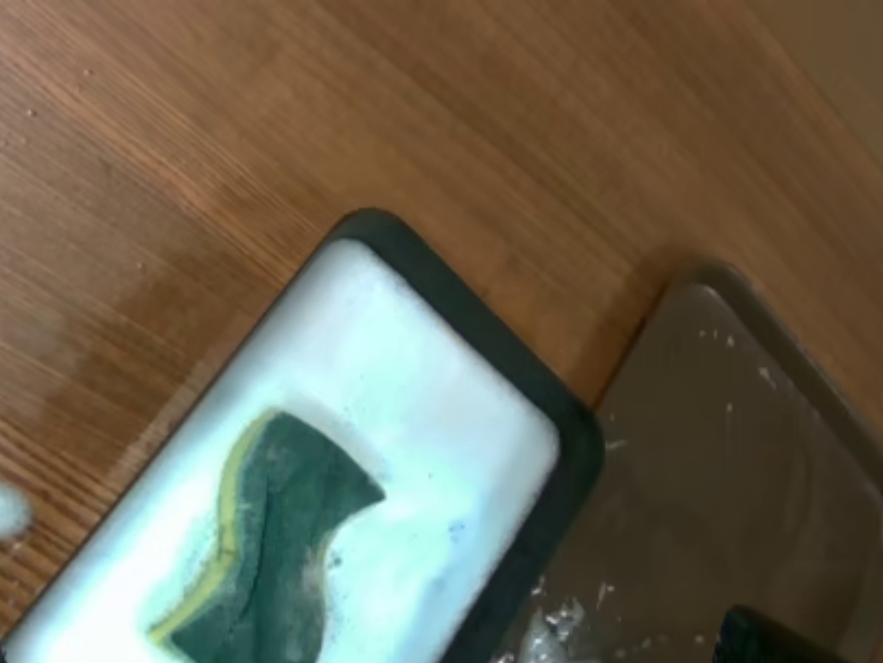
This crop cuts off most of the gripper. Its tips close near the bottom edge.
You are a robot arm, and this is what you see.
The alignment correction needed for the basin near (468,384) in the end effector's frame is 0.057 m to the right and 0.087 m down.
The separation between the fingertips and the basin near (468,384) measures 0.288 m.
